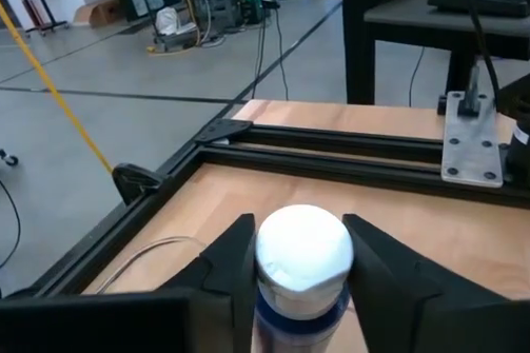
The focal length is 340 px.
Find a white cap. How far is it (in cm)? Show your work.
Location: (305, 246)
Opposite edges: (305, 204), (305, 319)
Apparent span = 319 − 204 = 115 px
Real span ≈ 3.1 cm
Depth = focal length × real span / apparent span = 340 × 3.1 / 115 = 9.2 cm
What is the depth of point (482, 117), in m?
0.303
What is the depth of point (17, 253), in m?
1.417
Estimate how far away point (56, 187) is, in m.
1.717
